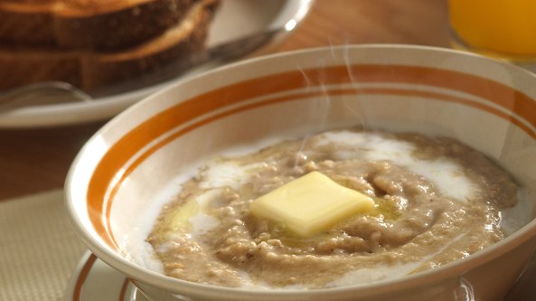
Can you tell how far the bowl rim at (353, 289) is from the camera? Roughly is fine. About 35cm.
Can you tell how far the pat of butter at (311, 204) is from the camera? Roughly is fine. About 43cm.
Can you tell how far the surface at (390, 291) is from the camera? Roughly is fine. About 36cm.
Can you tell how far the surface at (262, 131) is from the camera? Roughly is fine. About 51cm.
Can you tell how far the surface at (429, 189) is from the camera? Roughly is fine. About 45cm.
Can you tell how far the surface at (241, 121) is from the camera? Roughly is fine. About 50cm.
